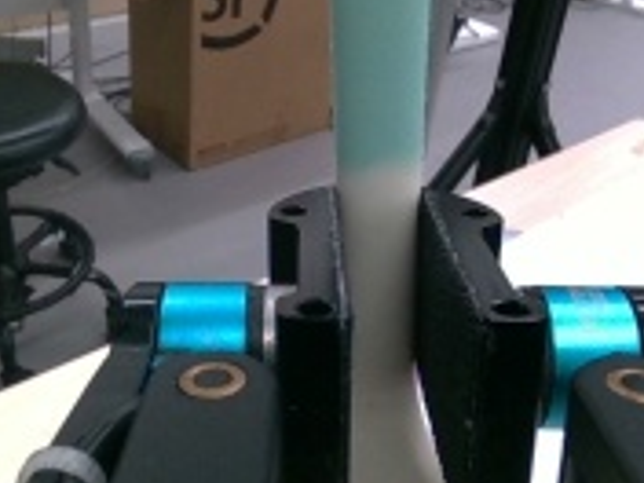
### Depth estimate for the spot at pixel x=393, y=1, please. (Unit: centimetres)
8.6 centimetres

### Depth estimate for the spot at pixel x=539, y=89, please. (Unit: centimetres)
162.2 centimetres

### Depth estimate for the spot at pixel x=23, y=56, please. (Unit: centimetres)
224.0 centimetres

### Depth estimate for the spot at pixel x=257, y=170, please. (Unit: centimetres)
193.3 centimetres

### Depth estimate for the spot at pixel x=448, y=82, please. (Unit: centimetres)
246.5 centimetres

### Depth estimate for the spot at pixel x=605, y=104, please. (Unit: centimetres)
235.6 centimetres

